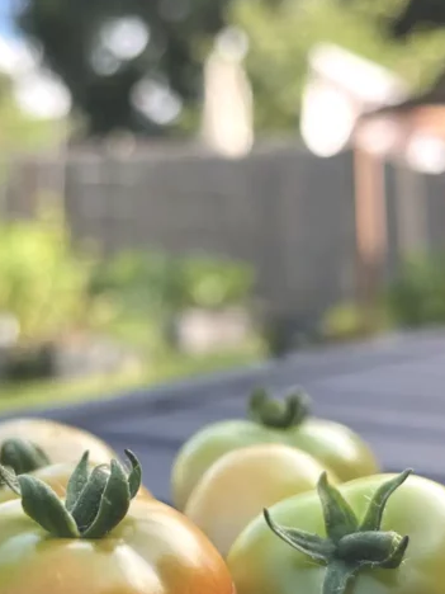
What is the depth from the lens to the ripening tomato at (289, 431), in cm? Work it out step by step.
Edges: (170, 491), (375, 456)
Real size parallel to the image plane ≈ 5.0 cm
Size in pixels = sqrt((375 - 170)^2 + (491 - 456)^2) = 208 px
Focal length ≈ 940 px
Depth = focal length * real size / size in pixels = 940 * 5.0 / 208 = 22.6 cm
